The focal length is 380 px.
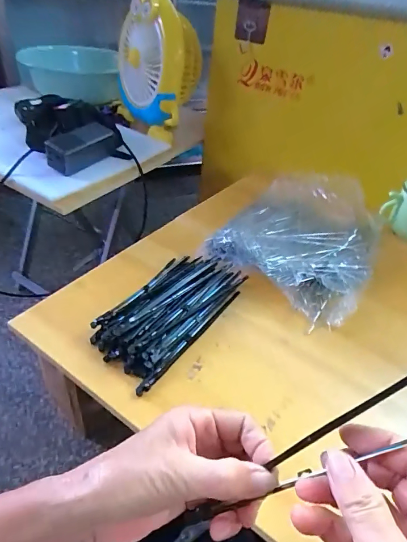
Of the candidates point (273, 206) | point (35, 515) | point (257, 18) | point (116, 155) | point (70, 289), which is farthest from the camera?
point (116, 155)

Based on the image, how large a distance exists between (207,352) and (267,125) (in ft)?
1.834

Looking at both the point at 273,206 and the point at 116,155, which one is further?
the point at 116,155

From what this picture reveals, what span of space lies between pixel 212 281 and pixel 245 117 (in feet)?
1.539

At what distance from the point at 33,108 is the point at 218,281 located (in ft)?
1.993

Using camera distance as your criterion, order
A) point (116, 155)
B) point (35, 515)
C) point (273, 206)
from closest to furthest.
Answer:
point (35, 515) → point (273, 206) → point (116, 155)

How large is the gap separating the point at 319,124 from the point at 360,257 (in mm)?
368

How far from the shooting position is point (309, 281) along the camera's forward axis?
1.582ft

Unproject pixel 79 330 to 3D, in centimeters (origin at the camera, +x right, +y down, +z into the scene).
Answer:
(-14.2, 6.8, 43.1)

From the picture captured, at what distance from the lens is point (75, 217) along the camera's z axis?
51.35 inches

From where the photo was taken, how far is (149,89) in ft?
2.743

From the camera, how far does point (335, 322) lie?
1.490 ft

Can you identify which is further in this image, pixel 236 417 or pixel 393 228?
pixel 393 228

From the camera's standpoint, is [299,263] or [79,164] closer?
[299,263]

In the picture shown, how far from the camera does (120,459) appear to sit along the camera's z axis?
0.233 meters

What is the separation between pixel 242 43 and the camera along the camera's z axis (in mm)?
690

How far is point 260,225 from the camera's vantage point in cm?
54.4

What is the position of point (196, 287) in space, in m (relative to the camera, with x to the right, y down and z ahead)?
(-0.008, 0.020, 0.461)

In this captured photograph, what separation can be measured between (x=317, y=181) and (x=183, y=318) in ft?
1.194

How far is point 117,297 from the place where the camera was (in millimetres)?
468

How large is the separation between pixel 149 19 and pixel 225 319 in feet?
2.133

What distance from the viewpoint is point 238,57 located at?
2.336 feet

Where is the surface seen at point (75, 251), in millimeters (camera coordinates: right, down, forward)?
(-466, -72, 1365)
